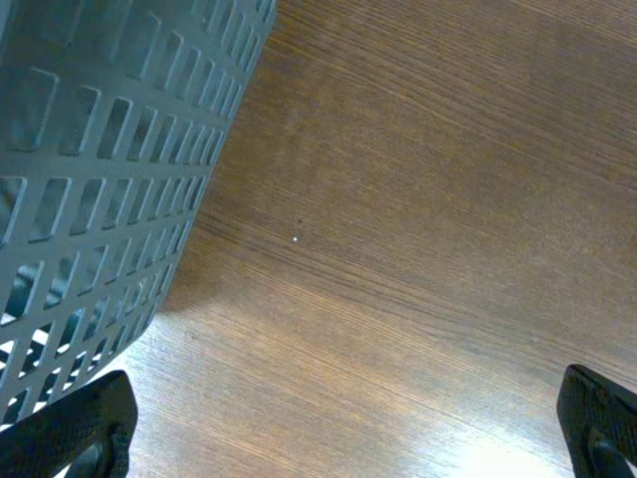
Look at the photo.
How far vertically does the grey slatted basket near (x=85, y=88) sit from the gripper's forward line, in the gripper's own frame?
Up by 54 mm

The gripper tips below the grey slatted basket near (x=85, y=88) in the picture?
Yes

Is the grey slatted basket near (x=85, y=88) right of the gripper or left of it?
Left

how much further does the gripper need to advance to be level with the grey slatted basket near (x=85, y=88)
89 mm

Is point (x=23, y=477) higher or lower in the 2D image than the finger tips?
Lower

